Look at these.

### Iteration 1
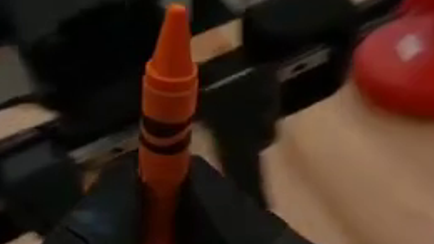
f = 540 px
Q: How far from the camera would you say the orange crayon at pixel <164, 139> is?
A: 89 mm

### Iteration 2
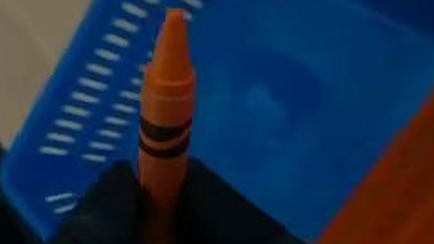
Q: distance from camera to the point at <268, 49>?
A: 229 mm
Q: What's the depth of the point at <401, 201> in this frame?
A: 183 mm

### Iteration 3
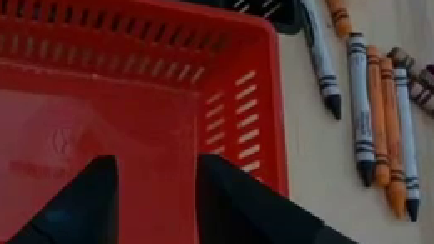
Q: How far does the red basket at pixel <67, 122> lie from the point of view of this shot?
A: 249 mm
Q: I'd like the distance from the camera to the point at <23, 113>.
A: 242 mm
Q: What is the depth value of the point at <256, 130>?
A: 239 mm
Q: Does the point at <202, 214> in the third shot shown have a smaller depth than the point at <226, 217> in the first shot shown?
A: No
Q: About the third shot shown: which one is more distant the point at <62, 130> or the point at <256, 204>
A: The point at <62, 130>
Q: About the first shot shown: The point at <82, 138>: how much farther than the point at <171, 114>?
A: 122 mm
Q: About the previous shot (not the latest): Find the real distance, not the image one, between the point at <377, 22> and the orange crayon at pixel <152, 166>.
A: 146 mm
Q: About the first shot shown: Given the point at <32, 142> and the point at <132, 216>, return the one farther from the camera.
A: The point at <32, 142>
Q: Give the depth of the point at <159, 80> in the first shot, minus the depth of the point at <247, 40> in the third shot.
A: -166 mm
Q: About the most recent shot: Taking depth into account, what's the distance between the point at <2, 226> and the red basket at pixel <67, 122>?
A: 56 mm
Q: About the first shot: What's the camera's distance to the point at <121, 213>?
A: 78 mm
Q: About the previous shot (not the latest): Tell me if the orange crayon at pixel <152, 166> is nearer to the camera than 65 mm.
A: No
